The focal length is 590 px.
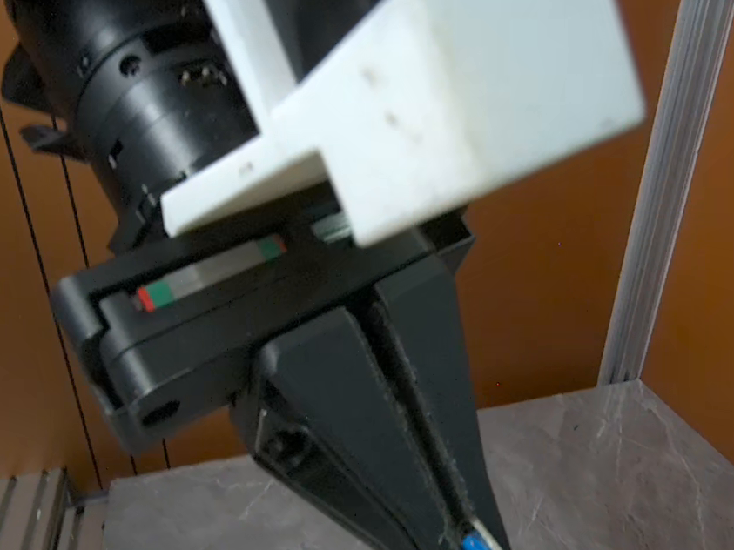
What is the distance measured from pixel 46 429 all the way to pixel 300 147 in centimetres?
67.6

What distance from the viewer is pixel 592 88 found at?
0.066m

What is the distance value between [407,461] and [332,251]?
0.045 meters

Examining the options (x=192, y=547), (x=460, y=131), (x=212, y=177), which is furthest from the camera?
(x=192, y=547)

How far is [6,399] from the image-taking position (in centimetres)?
62.8

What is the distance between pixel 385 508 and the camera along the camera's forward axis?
4.80 inches

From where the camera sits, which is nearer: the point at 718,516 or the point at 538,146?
the point at 538,146

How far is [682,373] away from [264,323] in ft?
2.500

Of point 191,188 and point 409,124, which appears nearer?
point 409,124

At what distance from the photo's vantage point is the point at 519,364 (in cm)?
78.4

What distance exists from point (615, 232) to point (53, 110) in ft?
2.265

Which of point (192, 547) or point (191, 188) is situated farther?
point (192, 547)

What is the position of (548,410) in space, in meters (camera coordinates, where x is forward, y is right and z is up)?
(0.752, 0.246, -0.171)

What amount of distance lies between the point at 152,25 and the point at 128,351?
0.283ft

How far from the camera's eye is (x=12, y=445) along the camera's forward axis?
2.125 ft

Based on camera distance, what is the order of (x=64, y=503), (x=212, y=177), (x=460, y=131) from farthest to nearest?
(x=64, y=503), (x=212, y=177), (x=460, y=131)

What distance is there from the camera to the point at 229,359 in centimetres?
11.6

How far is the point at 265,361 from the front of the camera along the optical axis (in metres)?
0.116

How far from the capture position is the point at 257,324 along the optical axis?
0.384ft

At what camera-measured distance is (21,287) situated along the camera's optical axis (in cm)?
59.1

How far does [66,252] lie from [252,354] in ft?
1.752

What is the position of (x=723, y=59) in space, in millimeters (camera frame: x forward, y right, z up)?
(645, 408, 229)

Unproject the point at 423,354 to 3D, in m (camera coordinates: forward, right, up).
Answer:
(0.127, 0.013, -0.017)
